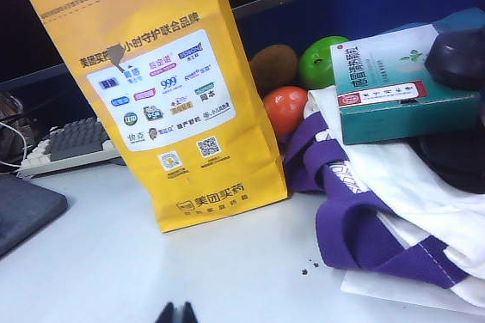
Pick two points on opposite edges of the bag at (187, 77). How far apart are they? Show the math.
Actual size ≈ 15.1 cm
Edge pixels: (96, 113), (245, 56)
Size in the image = sqrt((245 - 96)^2 + (113 - 56)^2) = 160 px
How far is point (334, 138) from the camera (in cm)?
37.3
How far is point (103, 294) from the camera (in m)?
0.391
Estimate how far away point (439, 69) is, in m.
0.320
